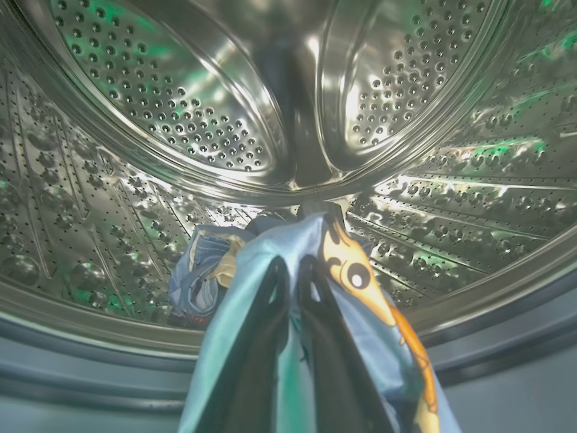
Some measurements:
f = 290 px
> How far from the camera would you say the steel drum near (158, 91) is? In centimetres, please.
35.3 centimetres
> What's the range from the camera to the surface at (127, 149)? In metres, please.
0.379 metres
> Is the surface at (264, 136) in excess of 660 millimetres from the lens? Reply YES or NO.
NO
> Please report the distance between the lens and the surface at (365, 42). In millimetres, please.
316 millimetres
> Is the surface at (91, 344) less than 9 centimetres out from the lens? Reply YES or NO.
NO
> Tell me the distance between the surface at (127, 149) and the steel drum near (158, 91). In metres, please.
0.084 metres
